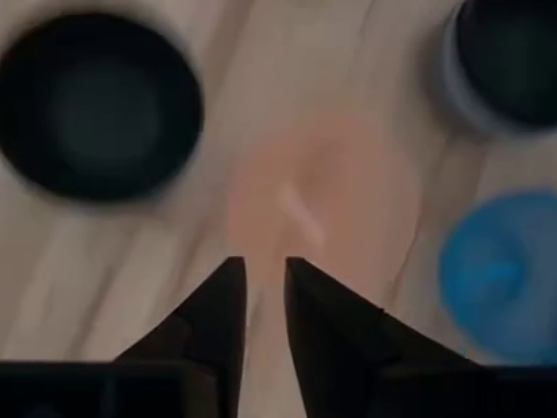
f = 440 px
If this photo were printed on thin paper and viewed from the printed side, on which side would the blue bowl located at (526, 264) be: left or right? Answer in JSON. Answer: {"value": "right"}
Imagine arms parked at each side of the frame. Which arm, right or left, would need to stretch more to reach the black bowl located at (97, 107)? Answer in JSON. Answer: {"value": "right"}
